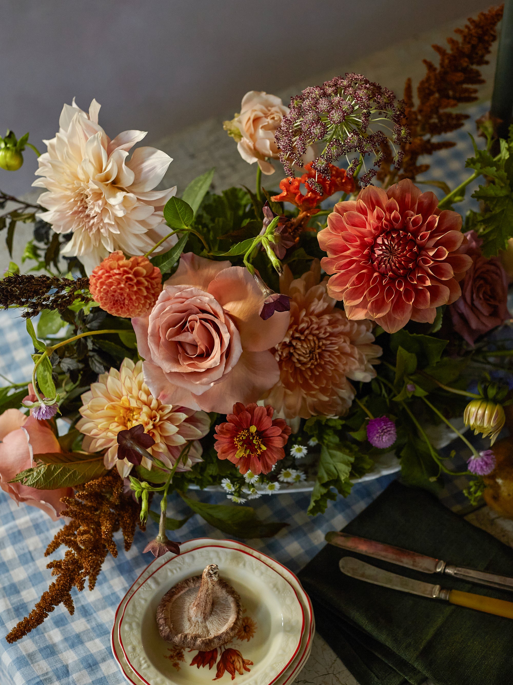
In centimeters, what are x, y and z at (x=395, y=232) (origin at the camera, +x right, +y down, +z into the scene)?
(11, -8, 40)

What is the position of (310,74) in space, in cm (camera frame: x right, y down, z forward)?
(12, -58, 116)

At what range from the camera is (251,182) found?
1.04 metres

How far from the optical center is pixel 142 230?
0.44 meters

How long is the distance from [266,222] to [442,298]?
148mm

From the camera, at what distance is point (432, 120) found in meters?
0.63

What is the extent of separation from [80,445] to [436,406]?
36cm

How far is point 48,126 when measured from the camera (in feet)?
3.18

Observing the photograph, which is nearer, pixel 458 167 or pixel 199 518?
pixel 199 518

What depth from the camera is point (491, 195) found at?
46 cm

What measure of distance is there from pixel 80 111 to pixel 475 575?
1.79ft

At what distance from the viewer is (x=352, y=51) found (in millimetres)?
1165

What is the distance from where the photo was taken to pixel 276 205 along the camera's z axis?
474 mm

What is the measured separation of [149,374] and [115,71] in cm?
77

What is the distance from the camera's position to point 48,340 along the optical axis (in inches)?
24.8

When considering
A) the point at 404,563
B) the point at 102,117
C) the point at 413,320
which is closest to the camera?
the point at 413,320

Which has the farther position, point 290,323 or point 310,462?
point 310,462

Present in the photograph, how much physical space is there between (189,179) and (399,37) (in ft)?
1.99

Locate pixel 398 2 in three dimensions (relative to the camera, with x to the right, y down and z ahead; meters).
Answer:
(0.30, -0.72, 1.13)

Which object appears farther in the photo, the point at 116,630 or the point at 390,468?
the point at 390,468

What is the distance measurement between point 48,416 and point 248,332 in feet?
0.55

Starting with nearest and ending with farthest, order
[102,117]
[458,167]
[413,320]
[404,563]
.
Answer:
1. [413,320]
2. [404,563]
3. [458,167]
4. [102,117]

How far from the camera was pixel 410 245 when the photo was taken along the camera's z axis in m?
0.40
